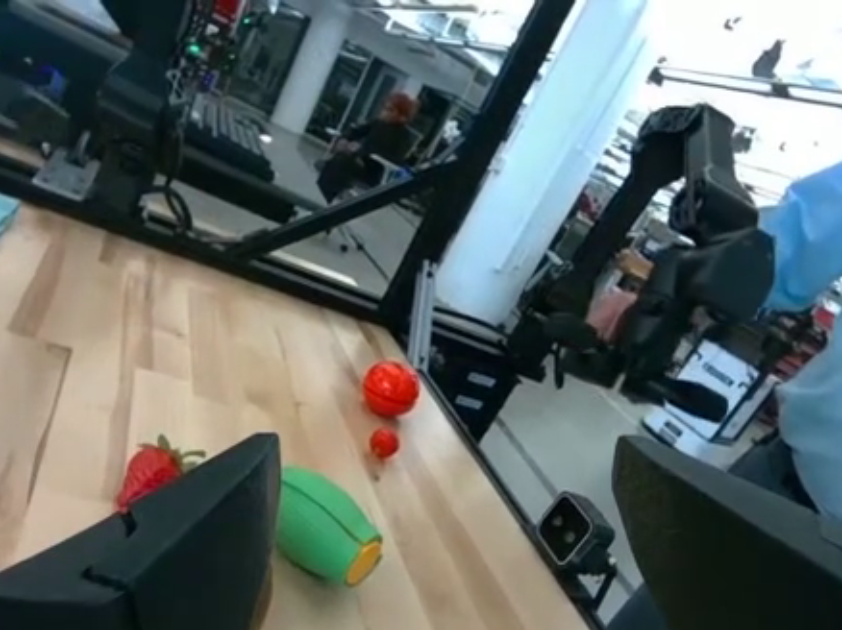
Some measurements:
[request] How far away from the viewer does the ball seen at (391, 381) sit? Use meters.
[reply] About 0.595m
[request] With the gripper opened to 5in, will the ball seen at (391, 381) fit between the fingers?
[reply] Yep
